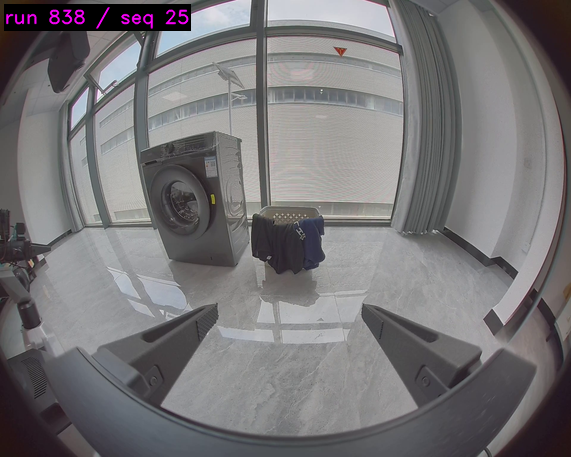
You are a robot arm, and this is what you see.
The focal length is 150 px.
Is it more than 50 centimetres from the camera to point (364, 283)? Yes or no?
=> Yes.
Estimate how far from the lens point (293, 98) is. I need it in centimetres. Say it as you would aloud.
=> One hundred eighteen centimetres.
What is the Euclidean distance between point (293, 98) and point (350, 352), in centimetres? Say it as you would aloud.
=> One hundred eighty-five centimetres.
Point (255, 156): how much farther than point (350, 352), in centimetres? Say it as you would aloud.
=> Ninety-one centimetres.
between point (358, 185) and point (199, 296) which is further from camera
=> Point (358, 185).
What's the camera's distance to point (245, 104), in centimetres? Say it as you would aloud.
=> One hundred eighteen centimetres.
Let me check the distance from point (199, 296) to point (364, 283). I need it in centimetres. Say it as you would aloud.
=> Ninety-seven centimetres.
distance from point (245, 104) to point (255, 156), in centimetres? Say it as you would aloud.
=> Fifty-two centimetres.
